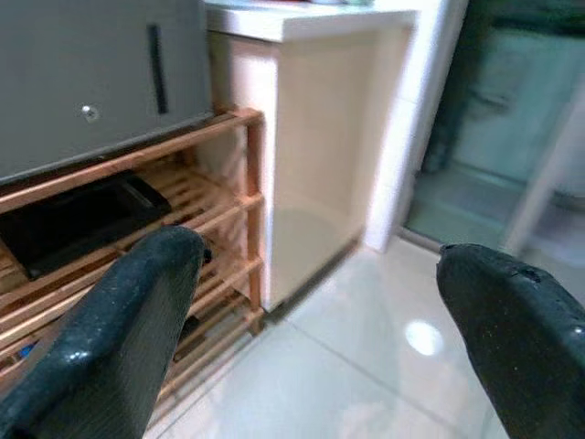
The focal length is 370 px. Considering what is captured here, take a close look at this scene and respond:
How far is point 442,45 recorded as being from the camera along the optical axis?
913 millimetres

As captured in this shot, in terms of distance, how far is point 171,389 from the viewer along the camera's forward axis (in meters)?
0.784

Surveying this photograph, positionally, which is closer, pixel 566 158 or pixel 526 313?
pixel 526 313

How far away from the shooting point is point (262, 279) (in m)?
0.861

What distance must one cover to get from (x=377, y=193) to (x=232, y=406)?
2.362 ft

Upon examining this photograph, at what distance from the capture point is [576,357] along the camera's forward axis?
2.28 inches

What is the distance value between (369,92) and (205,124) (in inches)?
17.43

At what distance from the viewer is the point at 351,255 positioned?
1.240 meters

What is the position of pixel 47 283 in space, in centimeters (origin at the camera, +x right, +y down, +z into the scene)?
(-34.1, 9.9, 51.9)

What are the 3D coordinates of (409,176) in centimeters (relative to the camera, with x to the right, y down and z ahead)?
(36.7, -11.3, 113.3)

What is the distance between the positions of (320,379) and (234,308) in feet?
0.888

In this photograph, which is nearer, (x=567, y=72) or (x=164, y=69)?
(x=164, y=69)

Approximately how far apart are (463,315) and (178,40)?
1.551ft

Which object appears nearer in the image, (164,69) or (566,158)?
(164,69)

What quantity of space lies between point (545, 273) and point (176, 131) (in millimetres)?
517

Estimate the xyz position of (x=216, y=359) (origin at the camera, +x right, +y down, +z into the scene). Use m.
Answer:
(-0.180, 0.354, 0.894)

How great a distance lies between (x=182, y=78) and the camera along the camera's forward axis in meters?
0.482

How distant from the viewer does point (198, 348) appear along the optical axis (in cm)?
81.3

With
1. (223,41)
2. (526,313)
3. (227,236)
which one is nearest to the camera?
(526,313)

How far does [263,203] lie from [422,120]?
0.550 m

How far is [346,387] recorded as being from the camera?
0.882 m

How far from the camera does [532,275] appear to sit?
7.2cm

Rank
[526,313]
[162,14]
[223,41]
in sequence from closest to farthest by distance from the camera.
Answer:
[526,313]
[162,14]
[223,41]
